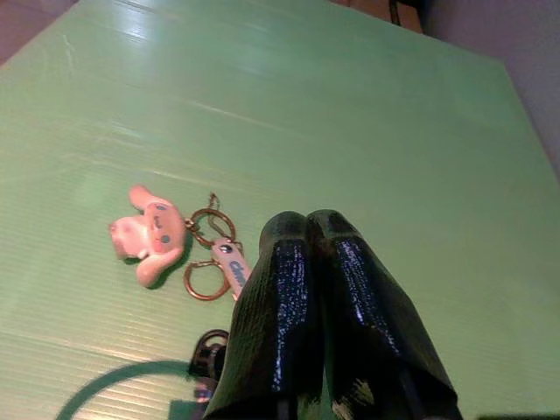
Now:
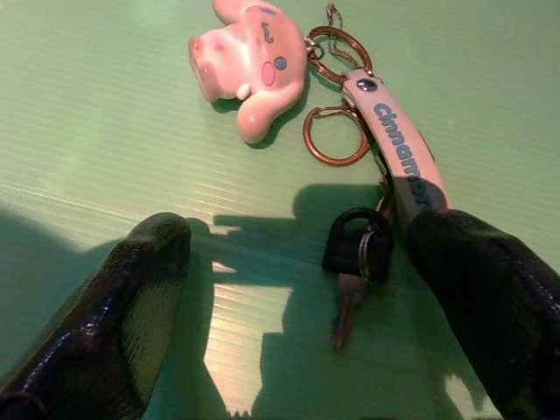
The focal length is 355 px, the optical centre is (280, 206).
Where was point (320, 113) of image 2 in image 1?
[197, 265]
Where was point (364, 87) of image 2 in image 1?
[224, 250]
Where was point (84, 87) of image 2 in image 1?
[31, 247]
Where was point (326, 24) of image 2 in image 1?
[208, 206]
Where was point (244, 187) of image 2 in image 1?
[139, 317]
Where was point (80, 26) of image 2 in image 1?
[35, 205]
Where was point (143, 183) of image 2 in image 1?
[65, 315]
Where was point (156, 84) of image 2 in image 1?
[84, 245]
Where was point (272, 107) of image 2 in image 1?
[160, 264]
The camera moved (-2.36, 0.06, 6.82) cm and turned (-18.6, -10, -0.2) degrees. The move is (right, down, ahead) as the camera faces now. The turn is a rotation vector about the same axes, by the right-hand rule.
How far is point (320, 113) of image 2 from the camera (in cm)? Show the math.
Match in image 1: (197, 265)
Lens distortion: small
With the camera's turn undone = (197, 265) rotated by (18.6, 10, 0.2) degrees = (261, 148)
Shift in x = 261 − 320 = -59 px
Pixels from centre = 261 − 280 = -19 px
Depth = (focal length × move right − pixels from centre × move ahead) / shift = (355 × (-2.36) − (-19) × 6.82) / (-59) = (-837.8 − (-129.58)) / (-59) = -708.22 / (-59) = 12.0 cm
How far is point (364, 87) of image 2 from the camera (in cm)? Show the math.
Match in image 1: (224, 250)
Lens distortion: small
With the camera's turn undone = (224, 250) rotated by (18.6, 10, 0.2) degrees = (287, 133)
Shift in x = 287 − 364 = -77 px
Pixels from centre = 287 − 280 = 7 px
Depth = (focal length × move right − pixels from centre × move ahead) / shift = (355 × (-2.36) − 7 × 6.82) / (-77) = (-837.8 − 47.74) / (-77) = -885.54 / (-77) = 11.5 cm
